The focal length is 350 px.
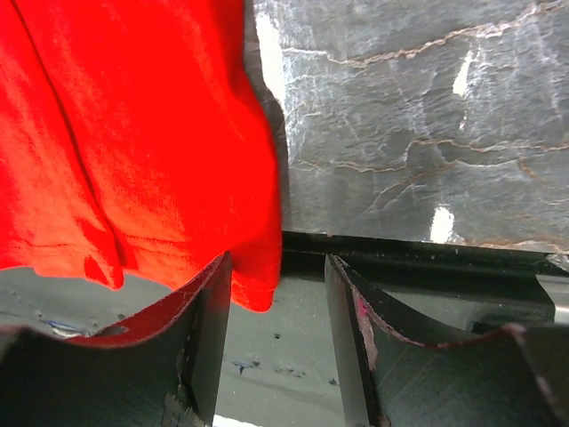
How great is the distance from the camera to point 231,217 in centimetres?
14.2

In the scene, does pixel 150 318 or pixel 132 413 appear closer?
pixel 132 413

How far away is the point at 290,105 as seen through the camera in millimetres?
123

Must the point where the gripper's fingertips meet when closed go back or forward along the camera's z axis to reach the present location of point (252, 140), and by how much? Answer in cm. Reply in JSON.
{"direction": "back", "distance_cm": 2.3}

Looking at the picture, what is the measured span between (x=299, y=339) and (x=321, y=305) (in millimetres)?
25

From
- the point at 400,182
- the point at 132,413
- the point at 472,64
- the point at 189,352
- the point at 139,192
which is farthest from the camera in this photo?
the point at 139,192

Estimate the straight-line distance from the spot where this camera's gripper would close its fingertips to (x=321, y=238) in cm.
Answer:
2.1

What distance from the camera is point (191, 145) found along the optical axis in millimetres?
135

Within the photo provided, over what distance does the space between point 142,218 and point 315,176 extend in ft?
0.26

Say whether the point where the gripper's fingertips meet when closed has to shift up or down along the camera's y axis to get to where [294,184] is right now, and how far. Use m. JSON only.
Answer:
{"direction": "up", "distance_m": 0.032}

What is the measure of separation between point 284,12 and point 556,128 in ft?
0.30

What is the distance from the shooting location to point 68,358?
0.04 meters

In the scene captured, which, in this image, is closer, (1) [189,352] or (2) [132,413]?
(2) [132,413]

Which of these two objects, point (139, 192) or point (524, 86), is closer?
point (524, 86)

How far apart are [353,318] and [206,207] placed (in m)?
0.08

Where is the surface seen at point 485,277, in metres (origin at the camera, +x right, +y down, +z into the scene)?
(0.084, 0.026, 0.142)

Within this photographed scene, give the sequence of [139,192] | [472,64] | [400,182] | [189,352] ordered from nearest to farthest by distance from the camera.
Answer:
[189,352] → [472,64] → [400,182] → [139,192]

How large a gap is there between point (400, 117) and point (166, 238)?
0.359 ft

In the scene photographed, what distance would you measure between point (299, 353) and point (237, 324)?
0.113 ft

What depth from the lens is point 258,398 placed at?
199 mm

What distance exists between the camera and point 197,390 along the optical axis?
0.287ft

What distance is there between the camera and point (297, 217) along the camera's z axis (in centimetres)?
14.3

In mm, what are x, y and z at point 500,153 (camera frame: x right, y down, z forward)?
(70, -19, 110)

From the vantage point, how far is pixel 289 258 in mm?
160

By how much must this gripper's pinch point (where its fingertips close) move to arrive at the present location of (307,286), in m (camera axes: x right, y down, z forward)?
(0.013, 0.011, 0.007)

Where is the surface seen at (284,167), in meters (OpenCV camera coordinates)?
(0.000, -0.018, 0.135)

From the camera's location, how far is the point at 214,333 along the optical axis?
0.11 meters
